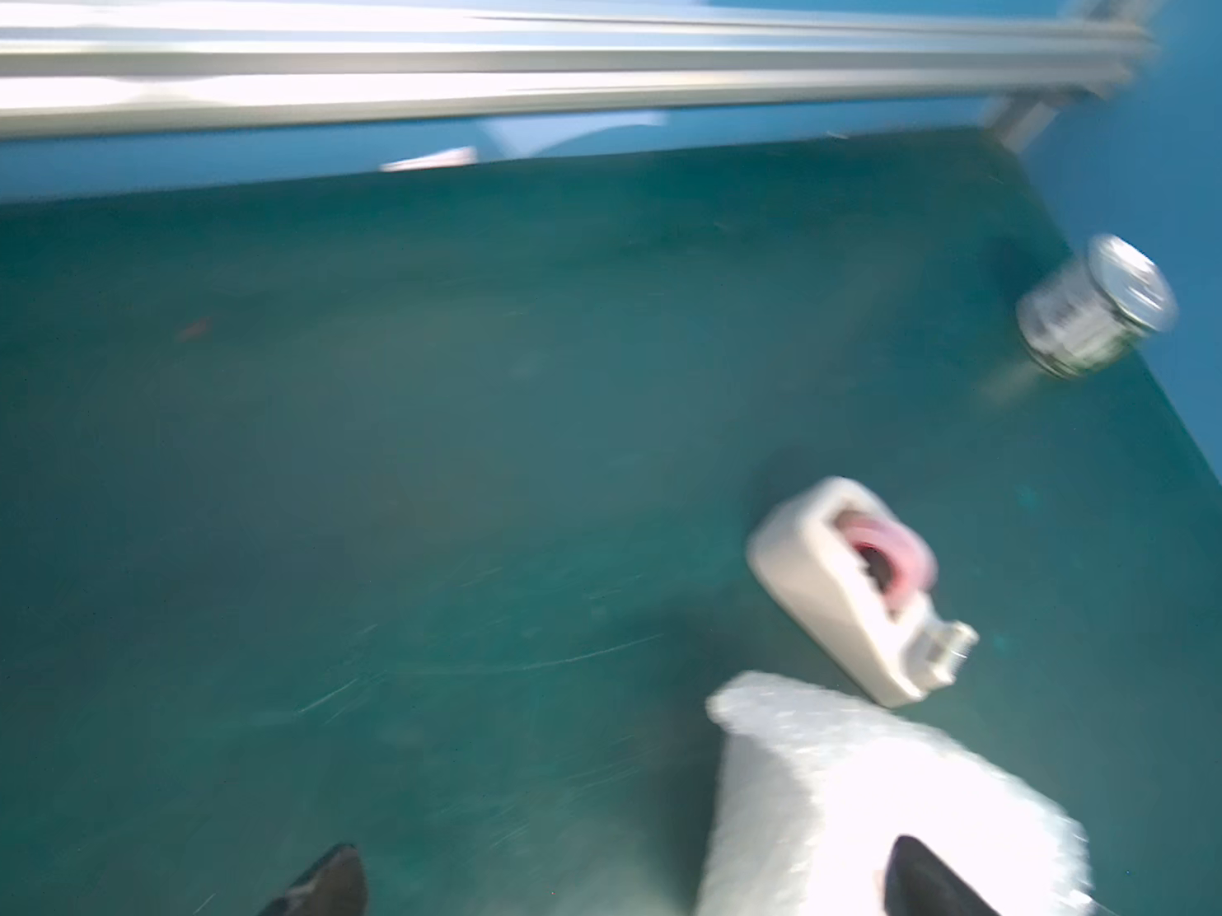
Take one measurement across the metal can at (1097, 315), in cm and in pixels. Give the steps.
Real span ≈ 7.7 cm
Opposite edges: (1058, 268), (1127, 351)
Span in the image = √((1127 − 1058)² + (351 − 268)²) = 108 px
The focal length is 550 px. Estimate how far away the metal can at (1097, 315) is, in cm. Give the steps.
Depth = focal length × real span / span in the image = 550 × 7.7 / 108 = 39.2 cm
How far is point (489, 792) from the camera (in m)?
0.239
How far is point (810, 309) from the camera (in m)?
0.380
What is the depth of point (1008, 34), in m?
0.398
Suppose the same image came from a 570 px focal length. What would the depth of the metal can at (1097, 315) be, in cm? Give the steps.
Depth = focal length × real span / span in the image = 570 × 7.7 / 108 = 40.6 cm
